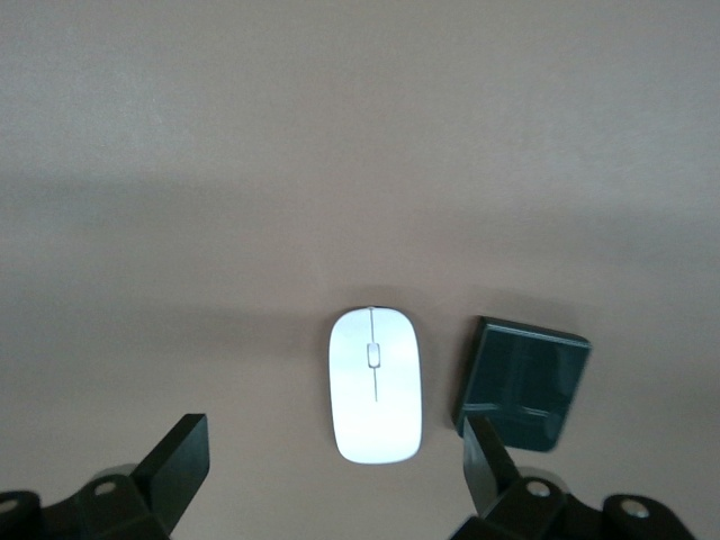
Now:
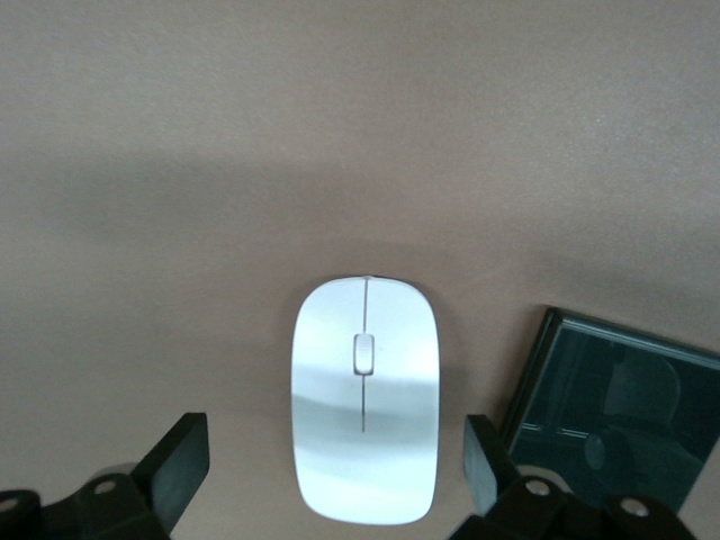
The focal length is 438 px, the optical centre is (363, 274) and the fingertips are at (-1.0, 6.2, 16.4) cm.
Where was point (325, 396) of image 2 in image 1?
[352, 383]
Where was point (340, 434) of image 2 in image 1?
[362, 405]
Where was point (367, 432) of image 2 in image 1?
[378, 402]
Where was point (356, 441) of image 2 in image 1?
[372, 409]
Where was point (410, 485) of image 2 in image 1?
[406, 434]
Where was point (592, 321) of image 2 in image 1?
[504, 323]
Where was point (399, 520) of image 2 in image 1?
[400, 457]
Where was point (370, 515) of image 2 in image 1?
[382, 457]
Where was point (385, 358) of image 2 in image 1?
[386, 356]
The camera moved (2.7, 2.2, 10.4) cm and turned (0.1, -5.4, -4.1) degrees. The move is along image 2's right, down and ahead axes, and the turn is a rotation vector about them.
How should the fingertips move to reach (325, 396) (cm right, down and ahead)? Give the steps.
Same point in image 1: (352, 383)
Lens distortion: small
Corrected for the turn = (352, 383) rotated by (-0.1, 5.4, 4.1) degrees = (385, 384)
Parallax in x = 385 - 325 = 60 px
Pixels from centre = 385 - 363 = 22 px
Depth = (focal length * move right - pixels from centre * move ahead) / parallax = (438 * 2.7 - 22 * 10.4) / 60 = (1182.6 - 228.8) / 60 = 953.8 / 60 = 15.9 cm
Right of the camera = (x - centre x) * depth / focal length = (325 - 363) * 15.9 / 438 = -1.4 cm
Down from the camera = (y - centre y) * depth / focal length = (396 - 274) * 15.9 / 438 = 4.4 cm
From the fingertips = (right, down, depth) - fingertips = (-1.4, 4.4, 15.9) - (-1.0, 6.2, 16.4) = (-0.4, -1.8, -0.5) cm
If I closed now, would that point be between the fingertips? no
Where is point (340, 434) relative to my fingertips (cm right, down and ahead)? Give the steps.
Same point in image 1: (362, 405)
Lens distortion: small
Corrected for the turn = (362, 405) rotated by (-0.1, 5.4, 4.1) degrees = (394, 407)
Parallax in x = 394 - 340 = 54 px
Pixels from centre = 394 - 363 = 31 px
Depth = (focal length * move right - pixels from centre * move ahead) / parallax = (438 * 2.7 - 31 * 10.4) / 54 = (1182.6 - 322.4) / 54 = 860.2 / 54 = 15.9 cm
Right of the camera = (x - centre x) * depth / focal length = (340 - 363) * 15.9 / 438 = -0.8 cm
Down from the camera = (y - centre y) * depth / focal length = (434 - 274) * 15.9 / 438 = 5.8 cm
From the fingertips = (right, down, depth) - fingertips = (-0.8, 5.8, 15.9) - (-1.0, 6.2, 16.4) = (0.2, -0.4, -0.5) cm
If I closed now, would that point be between the fingertips? yes
